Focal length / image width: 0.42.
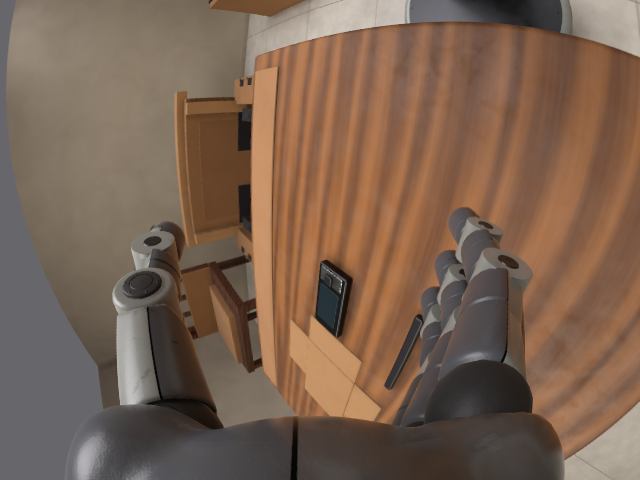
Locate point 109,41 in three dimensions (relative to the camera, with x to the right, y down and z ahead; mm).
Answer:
(-1790, -1688, 1306)

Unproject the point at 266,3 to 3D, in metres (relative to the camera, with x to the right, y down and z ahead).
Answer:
(-0.395, -1.745, 1.397)

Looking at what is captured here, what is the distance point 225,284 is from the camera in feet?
6.788

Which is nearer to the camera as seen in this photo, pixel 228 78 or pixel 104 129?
pixel 104 129

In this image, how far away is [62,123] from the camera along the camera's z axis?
1359 mm

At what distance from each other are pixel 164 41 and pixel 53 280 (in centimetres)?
257.0

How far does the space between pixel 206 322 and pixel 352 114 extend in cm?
264.5

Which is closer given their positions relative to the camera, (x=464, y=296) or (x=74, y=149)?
(x=464, y=296)

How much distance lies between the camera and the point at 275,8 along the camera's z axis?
1.506 metres

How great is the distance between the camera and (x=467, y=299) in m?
0.074

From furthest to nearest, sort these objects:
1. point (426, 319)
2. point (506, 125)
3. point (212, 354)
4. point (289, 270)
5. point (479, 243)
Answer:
point (212, 354) > point (289, 270) > point (506, 125) > point (426, 319) > point (479, 243)

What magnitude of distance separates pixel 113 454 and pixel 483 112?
35.0 cm

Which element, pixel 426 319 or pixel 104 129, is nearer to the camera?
pixel 426 319

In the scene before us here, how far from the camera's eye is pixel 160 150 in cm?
210.1

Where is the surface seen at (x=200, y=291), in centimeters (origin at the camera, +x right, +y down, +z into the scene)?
(-112.2, 48.4, 230.7)

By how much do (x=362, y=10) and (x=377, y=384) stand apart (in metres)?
1.670

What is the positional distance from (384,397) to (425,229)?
1.247 ft

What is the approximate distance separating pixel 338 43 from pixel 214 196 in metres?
1.866

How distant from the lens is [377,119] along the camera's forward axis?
1.170ft

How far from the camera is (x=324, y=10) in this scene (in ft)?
4.155

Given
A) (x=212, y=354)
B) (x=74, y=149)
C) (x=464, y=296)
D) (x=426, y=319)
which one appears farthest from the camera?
(x=212, y=354)

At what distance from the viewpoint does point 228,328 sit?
2053mm

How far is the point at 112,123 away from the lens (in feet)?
5.542
